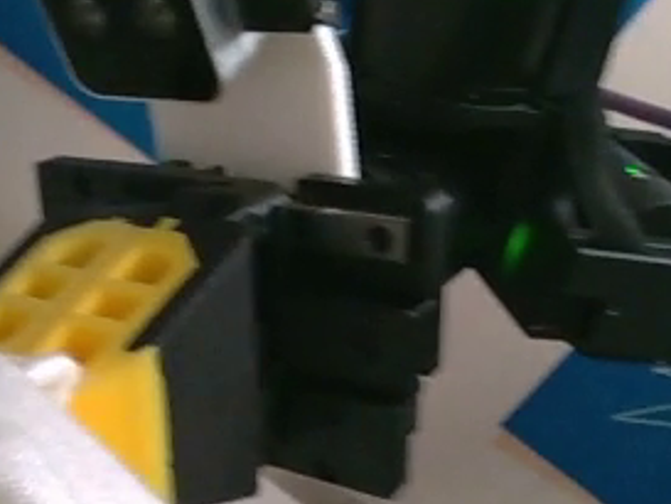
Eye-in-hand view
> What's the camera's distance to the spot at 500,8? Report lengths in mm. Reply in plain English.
The spot at 500,8 lies at roughly 256 mm from the camera.
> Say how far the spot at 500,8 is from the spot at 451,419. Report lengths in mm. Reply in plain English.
The straight-line distance between the spot at 500,8 and the spot at 451,419 is 539 mm.
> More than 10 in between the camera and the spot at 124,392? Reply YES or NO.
NO.
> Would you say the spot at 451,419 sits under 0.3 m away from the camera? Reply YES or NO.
NO.
